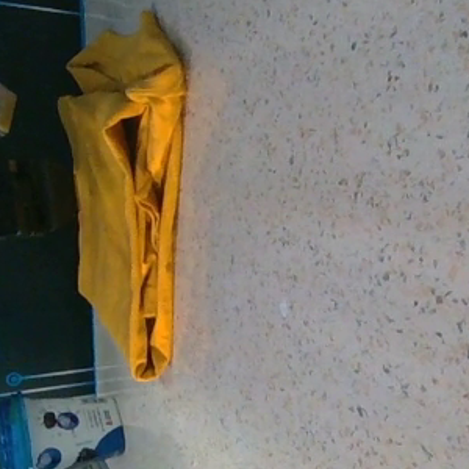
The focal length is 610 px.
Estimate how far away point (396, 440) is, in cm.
23.0
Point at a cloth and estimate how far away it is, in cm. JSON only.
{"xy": [124, 119], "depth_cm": 42.6}
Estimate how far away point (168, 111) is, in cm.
39.2
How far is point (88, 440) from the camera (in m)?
0.606
